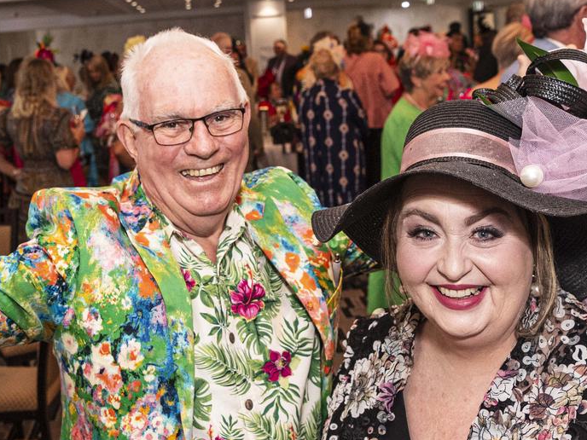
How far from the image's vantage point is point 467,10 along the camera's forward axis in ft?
78.6

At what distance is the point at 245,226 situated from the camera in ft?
5.31

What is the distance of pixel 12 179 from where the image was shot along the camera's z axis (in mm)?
5912

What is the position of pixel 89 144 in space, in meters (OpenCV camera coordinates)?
(-1.70, -0.63, 6.82)

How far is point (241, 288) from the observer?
5.08 feet

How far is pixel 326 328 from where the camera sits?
62.5 inches

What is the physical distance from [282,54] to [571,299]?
443 inches

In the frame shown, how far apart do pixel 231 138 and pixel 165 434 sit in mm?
538

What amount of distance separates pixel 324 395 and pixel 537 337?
47 centimetres

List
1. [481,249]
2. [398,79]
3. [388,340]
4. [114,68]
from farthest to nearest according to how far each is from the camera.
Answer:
[114,68]
[398,79]
[388,340]
[481,249]

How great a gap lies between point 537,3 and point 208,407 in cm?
203

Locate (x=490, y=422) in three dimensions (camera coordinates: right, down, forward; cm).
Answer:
(28, 29, 125)

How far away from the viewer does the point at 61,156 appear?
5285mm

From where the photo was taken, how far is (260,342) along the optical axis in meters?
1.53

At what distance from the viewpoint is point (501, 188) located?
1.19 meters

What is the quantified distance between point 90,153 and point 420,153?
5908mm

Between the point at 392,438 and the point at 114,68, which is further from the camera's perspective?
the point at 114,68

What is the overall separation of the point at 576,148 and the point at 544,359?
0.31 m

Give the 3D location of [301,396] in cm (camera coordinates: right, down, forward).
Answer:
(1, 32, 156)

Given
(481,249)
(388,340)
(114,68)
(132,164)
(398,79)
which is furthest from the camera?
(114,68)

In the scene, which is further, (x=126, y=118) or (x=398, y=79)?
(x=398, y=79)

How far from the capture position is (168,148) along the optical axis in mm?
1496
